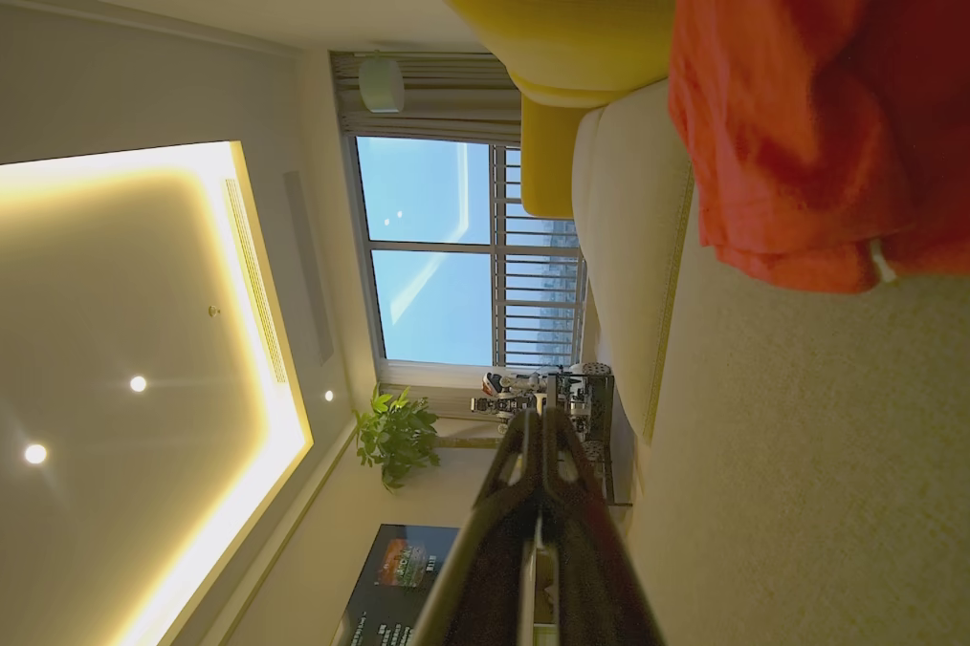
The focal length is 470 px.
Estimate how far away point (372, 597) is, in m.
2.834
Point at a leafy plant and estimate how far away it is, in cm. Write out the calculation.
Location: (395, 434)
Edges: (398, 395), (398, 487)
Span in the image = 487 − 395 = 92 px
Real span ≈ 75.0 cm
Depth = focal length × real span ÷ span in the image = 470 × 75.0 ÷ 92 = 383.2 cm
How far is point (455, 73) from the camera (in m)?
3.221
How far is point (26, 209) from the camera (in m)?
1.748
